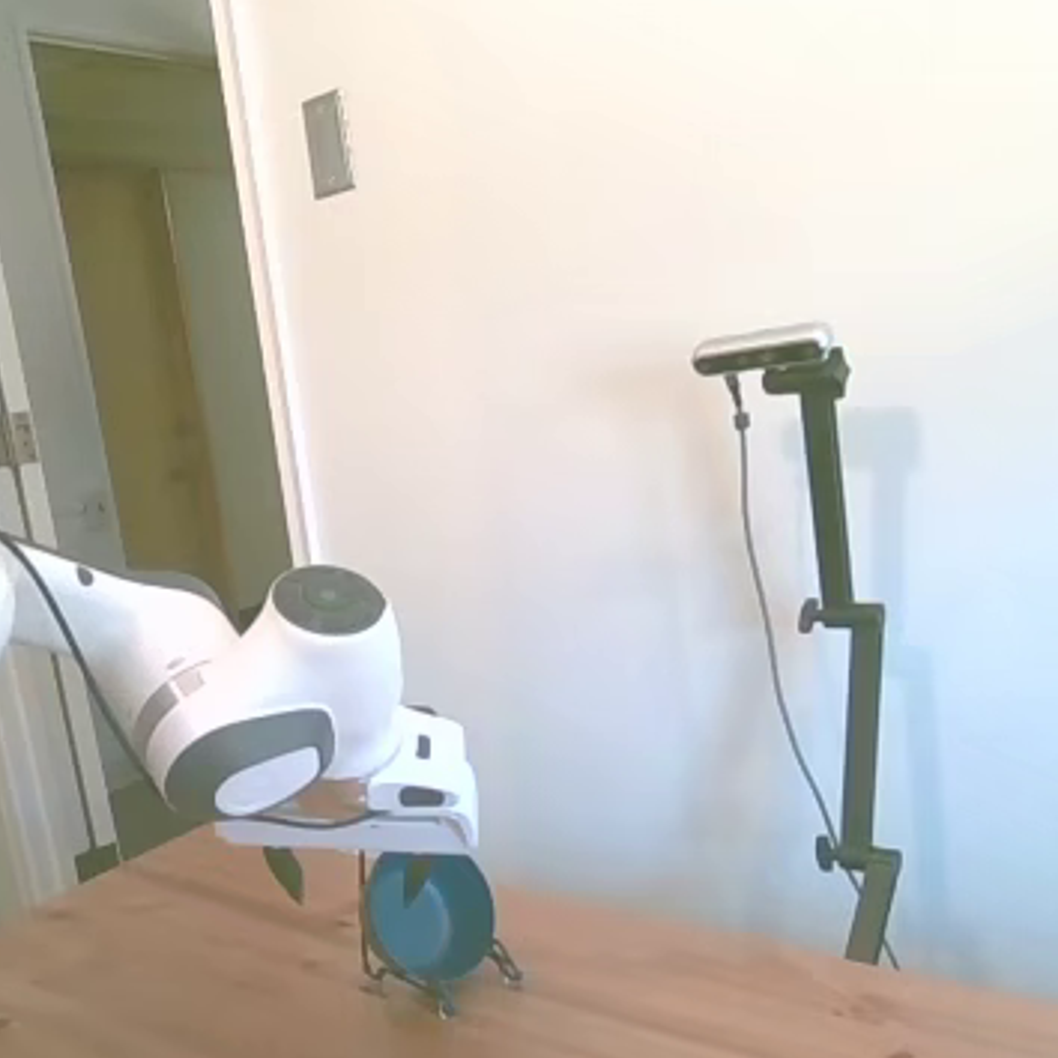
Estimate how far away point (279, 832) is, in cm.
87.7
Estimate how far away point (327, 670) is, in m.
0.705
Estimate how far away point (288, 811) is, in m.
0.861
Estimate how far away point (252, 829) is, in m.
0.877
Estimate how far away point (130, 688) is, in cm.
73.1
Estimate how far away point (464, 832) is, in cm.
85.2
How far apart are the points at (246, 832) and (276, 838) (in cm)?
2.3
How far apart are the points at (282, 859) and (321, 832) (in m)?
0.060
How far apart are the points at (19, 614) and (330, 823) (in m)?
0.285
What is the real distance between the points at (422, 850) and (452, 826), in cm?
4.0
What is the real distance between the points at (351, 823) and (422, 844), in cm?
5.7
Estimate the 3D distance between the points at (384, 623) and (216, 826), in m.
0.248
